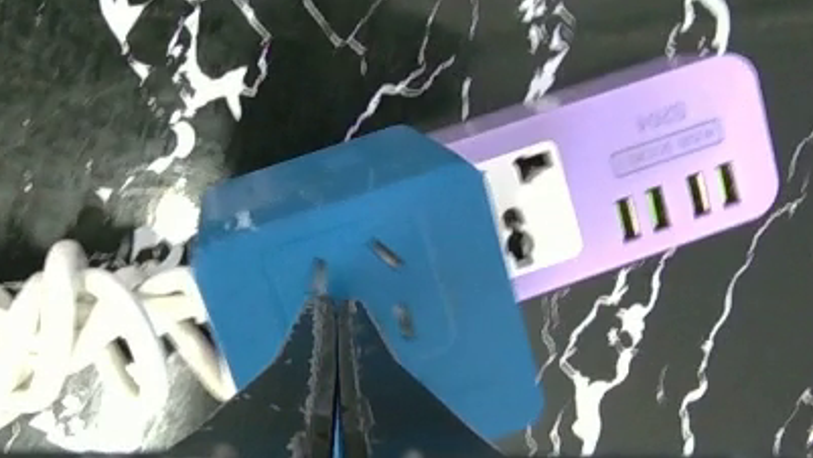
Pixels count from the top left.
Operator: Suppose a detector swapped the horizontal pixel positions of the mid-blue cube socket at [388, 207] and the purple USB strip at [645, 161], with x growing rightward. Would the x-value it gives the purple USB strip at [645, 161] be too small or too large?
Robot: too small
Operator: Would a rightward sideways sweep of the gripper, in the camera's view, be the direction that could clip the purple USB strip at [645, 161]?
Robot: yes
